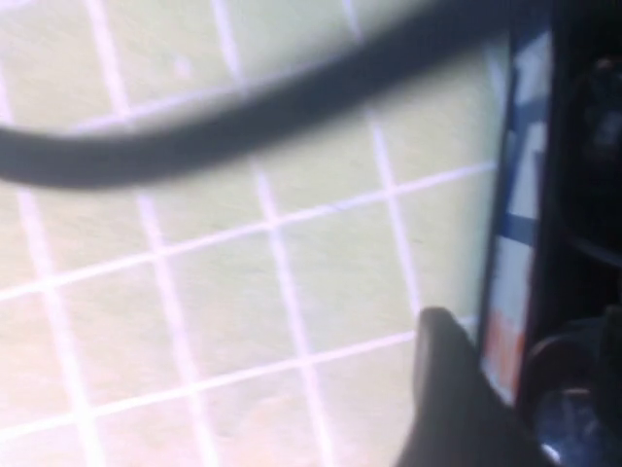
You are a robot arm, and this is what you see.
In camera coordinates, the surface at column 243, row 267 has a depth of 20.0cm.
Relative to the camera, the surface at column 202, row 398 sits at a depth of 20.4cm.
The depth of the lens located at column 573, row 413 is 16.6cm.
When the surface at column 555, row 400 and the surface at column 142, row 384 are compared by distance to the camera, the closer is the surface at column 555, row 400.
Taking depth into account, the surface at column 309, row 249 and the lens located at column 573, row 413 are 9.2cm apart.
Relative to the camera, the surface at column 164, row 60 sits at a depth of 19.7cm.
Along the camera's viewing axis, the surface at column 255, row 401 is 20.3cm out.
